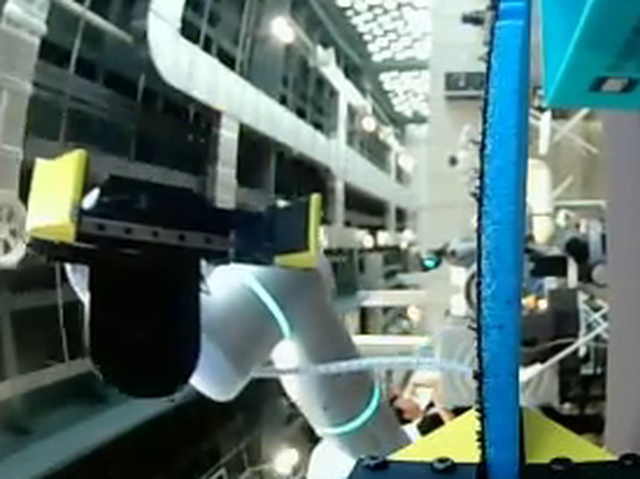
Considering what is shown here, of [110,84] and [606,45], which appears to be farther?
[110,84]

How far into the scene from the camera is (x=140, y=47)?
5.051 m

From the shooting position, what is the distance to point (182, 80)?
5539mm

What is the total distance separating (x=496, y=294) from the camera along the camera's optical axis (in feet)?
0.251

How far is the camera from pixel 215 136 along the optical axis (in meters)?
6.569

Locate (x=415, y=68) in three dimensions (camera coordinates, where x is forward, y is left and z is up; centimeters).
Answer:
(760.1, -144.2, 279.9)

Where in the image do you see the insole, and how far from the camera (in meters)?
[503, 124], 0.076 meters

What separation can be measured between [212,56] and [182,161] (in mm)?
1416

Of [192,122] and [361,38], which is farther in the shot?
[361,38]

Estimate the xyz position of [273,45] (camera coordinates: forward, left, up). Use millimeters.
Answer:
(7340, 901, 2973)

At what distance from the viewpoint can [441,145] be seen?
7.170 meters

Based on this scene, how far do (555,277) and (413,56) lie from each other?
5.450m

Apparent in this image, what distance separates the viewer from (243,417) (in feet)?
23.825

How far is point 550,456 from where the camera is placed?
0.258 feet

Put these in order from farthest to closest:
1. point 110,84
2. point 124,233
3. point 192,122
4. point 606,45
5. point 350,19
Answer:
point 350,19 → point 192,122 → point 110,84 → point 606,45 → point 124,233

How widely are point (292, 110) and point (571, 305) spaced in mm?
6287

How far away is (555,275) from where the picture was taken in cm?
321.2

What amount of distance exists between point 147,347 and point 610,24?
1.402ft
